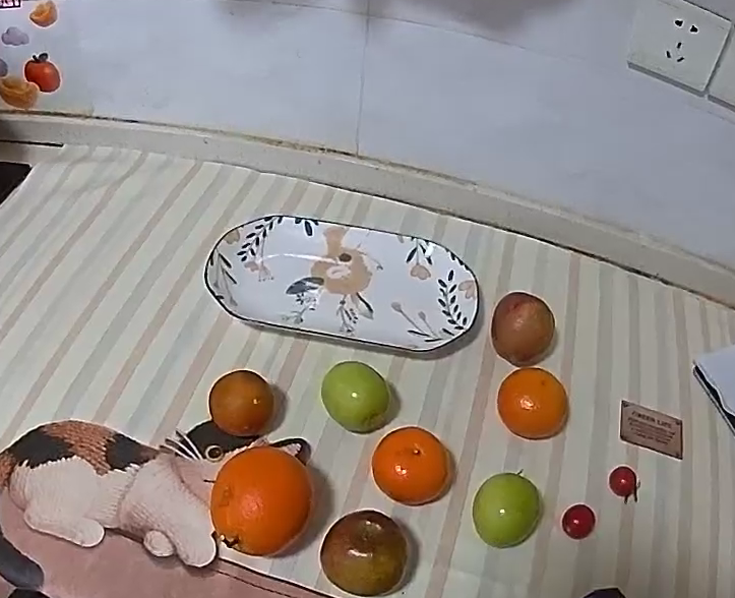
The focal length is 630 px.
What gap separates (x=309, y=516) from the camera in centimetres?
44.1

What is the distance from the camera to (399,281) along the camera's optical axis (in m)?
0.66

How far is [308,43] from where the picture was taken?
0.65 m

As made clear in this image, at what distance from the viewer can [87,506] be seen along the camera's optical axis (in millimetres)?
458

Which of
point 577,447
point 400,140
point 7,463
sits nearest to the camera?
point 7,463

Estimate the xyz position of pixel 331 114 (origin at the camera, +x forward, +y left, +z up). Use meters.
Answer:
(0.710, 0.038, 0.218)

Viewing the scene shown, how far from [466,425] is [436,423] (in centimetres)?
2.8

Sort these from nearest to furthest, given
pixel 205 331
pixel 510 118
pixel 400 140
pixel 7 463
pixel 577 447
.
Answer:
pixel 7 463 < pixel 577 447 < pixel 205 331 < pixel 510 118 < pixel 400 140

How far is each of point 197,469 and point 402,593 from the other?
0.20 meters

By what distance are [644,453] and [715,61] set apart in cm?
39.7

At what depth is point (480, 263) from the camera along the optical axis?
699mm

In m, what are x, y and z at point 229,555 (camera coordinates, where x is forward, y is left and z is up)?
(0.445, 0.107, -0.198)

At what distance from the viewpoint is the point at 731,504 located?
0.52 m

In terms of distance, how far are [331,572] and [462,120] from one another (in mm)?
488

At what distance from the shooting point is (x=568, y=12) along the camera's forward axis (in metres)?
0.55

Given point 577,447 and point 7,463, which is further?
point 577,447

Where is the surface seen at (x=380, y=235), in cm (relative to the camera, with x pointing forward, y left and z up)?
(67.6, -1.5, 6.9)

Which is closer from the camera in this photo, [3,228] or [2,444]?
[2,444]

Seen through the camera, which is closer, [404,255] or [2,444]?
[2,444]

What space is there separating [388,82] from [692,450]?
0.50 meters

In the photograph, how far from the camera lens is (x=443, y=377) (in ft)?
1.92

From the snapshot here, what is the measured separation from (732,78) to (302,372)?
528mm

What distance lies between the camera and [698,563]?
47.7cm
